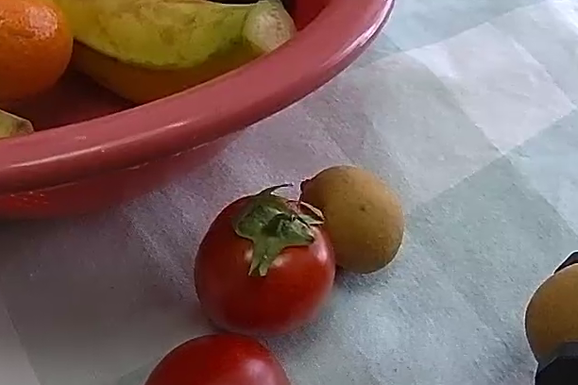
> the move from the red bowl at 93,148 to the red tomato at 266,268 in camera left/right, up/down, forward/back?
1.3 inches right, then 0.8 inches down, then 1.1 inches forward
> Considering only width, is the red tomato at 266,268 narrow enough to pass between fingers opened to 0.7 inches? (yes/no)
no
